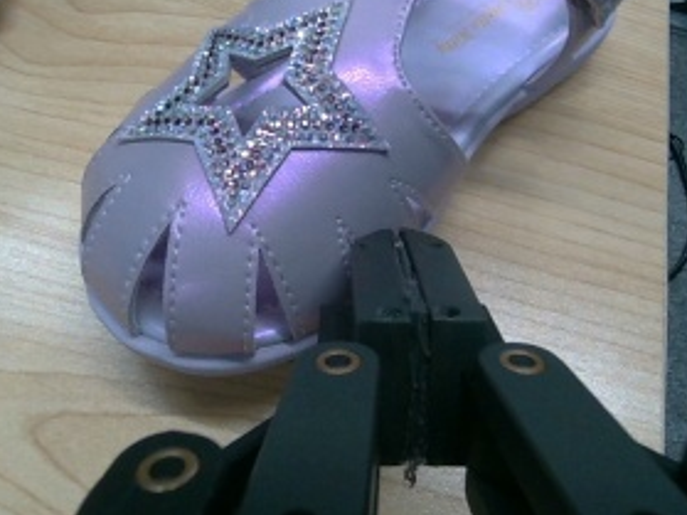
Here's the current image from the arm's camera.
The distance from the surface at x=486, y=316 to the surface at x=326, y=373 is 2.5 centimeters.
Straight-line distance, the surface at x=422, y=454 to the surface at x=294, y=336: 2.8 centimeters.
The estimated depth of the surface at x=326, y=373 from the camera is 7.0 centimeters.
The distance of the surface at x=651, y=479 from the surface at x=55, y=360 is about 11.9 centimeters.
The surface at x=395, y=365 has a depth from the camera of 7.8 centimeters.
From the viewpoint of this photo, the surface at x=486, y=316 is 7.8 centimeters away.
